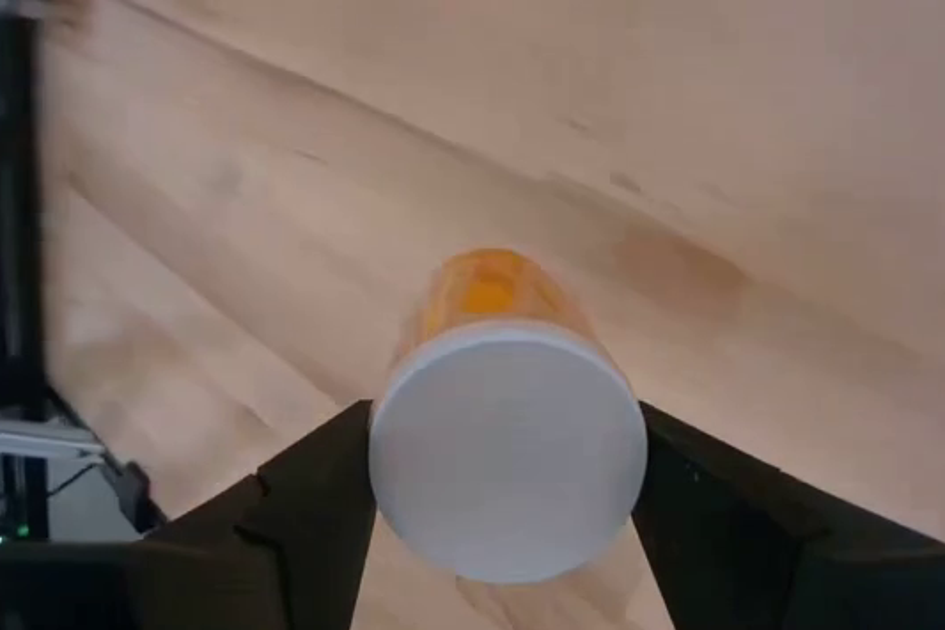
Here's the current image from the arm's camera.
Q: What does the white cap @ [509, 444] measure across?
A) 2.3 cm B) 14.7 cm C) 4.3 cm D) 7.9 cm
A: C)
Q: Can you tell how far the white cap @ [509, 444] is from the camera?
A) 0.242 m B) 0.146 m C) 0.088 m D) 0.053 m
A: C)
